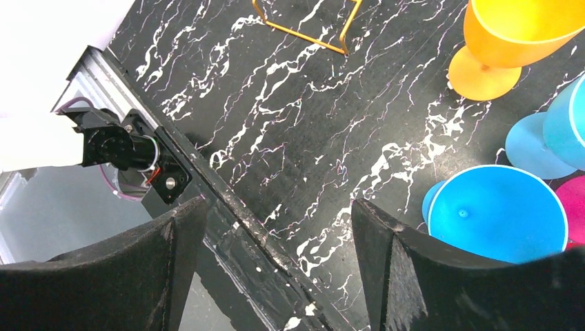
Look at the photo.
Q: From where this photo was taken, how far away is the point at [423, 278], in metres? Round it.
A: That's 0.07 m.
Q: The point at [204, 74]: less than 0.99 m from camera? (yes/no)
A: yes
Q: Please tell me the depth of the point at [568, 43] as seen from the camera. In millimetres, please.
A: Depth: 326 mm.
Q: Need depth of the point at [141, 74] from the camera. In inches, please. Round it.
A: 22 in.
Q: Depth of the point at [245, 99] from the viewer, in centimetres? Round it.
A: Somewhere near 48 cm.
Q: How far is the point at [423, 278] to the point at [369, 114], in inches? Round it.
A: It's about 14 in.
